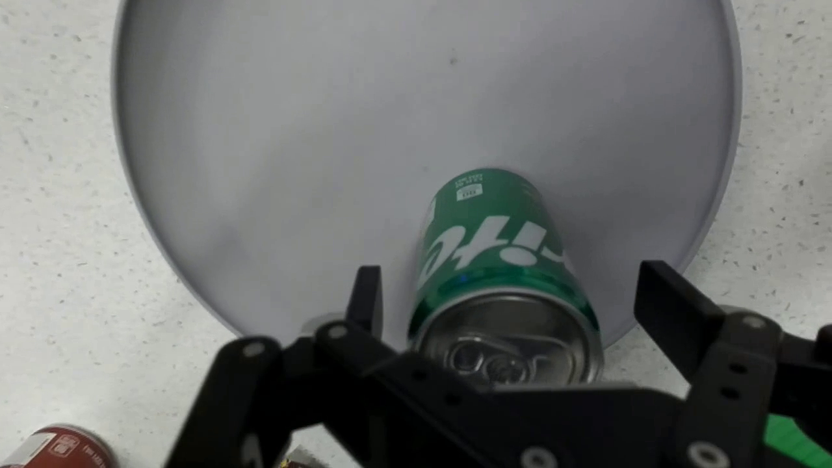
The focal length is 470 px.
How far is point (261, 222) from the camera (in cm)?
23.6
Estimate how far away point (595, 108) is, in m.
0.203
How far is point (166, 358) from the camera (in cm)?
27.9
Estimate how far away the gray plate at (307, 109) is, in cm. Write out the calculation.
Real span ≈ 26.6 cm
Opposite edges: (127, 173), (728, 173)
Apparent span = 728 − 127 = 601 px
Distance from the camera = focal length × real span / apparent span = 470 × 26.6 / 601 = 20.8 cm
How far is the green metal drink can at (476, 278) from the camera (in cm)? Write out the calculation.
Real span ≈ 4.7 cm
Opposite edges: (417, 280), (573, 275)
Apparent span = √((573 − 417)² + (280 − 275)²) = 156 px
Distance from the camera = focal length × real span / apparent span = 470 × 4.7 / 156 = 14.2 cm
